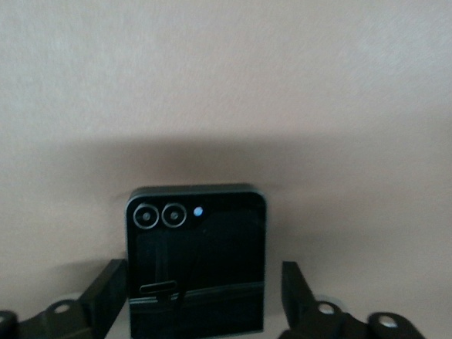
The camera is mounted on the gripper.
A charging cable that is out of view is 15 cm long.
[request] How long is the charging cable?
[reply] The charging cable is 15 cm long.
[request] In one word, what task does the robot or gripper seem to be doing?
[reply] Grasping
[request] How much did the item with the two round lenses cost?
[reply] I can't tell its price from the photo.
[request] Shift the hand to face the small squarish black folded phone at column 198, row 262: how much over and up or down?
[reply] left 0.002 m, up 0.011 m
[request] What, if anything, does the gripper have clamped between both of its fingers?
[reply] Nothing; the right finger is clear
